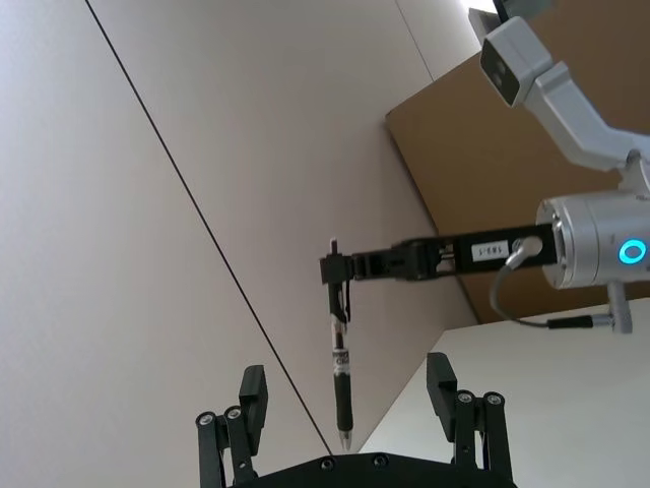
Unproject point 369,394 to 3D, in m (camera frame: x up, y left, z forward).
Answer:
(-0.273, -0.074, 0.696)

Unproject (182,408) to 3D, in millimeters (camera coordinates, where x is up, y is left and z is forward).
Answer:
(-203, 172, 475)

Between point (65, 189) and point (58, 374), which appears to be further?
point (65, 189)

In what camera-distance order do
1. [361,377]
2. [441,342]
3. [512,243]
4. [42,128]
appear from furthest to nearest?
[441,342]
[361,377]
[42,128]
[512,243]

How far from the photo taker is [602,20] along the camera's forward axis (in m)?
0.683

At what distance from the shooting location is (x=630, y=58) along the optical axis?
679 mm

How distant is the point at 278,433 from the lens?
553 mm

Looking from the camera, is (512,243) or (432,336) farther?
(432,336)

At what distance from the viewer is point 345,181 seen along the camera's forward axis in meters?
0.821

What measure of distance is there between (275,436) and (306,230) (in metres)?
0.328

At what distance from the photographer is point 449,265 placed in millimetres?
244

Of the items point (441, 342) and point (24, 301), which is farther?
point (441, 342)

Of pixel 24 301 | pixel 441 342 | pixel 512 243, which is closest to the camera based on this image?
pixel 512 243

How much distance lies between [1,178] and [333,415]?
1.746 ft

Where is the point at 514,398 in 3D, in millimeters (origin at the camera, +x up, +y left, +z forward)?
(-239, -280, 593)

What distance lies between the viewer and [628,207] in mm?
224

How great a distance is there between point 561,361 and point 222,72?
2.389ft

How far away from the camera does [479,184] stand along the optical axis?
89.8cm

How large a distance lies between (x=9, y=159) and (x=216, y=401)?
0.361 metres

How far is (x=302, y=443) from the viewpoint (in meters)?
0.573

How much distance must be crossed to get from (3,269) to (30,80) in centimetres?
22.2

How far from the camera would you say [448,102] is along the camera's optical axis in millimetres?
880

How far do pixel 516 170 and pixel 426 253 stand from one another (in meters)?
0.715
